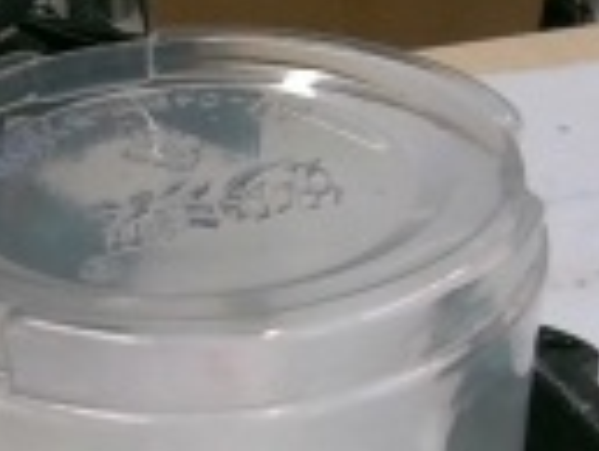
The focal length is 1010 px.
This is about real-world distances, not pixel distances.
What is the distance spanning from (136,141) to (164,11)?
196.3 centimetres

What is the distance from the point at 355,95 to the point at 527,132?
0.451 metres

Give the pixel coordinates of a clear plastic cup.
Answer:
(192, 364)

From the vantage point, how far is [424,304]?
68mm

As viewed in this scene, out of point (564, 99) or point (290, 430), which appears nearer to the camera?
point (290, 430)

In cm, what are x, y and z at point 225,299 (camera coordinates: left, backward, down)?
(0.5, -6.5, 0.5)

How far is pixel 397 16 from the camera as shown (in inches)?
82.02

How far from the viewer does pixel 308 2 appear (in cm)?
202.7

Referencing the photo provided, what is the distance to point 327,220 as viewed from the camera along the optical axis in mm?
75

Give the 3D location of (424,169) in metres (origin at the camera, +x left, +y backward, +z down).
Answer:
(-0.009, -0.082, -0.004)

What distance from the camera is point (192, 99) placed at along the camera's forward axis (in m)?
0.093

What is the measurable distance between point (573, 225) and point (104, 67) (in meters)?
0.380

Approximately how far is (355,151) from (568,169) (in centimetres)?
43.0

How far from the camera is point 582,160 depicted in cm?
50.5

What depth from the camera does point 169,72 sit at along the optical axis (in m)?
0.098

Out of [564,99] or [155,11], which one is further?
[155,11]

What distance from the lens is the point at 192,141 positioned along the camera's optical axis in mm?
86
